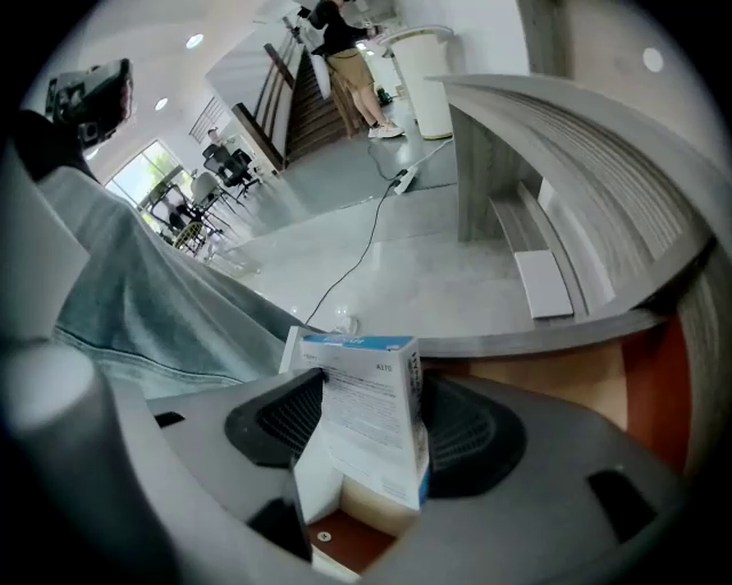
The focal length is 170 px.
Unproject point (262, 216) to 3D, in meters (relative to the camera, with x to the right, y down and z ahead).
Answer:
(-1.052, -0.688, 1.429)

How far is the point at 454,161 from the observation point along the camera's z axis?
2.430 feet

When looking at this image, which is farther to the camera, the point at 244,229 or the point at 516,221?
the point at 244,229

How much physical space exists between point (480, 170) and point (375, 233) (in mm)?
646

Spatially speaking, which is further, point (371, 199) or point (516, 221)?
point (371, 199)

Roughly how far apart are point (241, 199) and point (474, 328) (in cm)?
389.9

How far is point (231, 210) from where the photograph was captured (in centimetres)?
230.8

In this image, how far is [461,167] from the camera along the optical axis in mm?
503

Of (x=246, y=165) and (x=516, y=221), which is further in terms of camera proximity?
(x=246, y=165)

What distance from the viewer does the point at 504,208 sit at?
516mm

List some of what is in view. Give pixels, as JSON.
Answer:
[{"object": "open desk drawer", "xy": [344, 547]}]

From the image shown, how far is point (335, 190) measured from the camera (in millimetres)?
1053

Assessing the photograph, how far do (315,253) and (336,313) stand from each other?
569mm

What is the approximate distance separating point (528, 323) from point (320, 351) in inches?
33.05

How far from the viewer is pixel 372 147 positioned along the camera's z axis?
4.233ft

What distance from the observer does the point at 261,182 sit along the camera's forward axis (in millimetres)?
2619

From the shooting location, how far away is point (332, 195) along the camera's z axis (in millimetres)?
1023

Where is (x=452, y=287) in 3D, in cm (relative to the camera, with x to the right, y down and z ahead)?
(37.8, -0.1, 76.1)
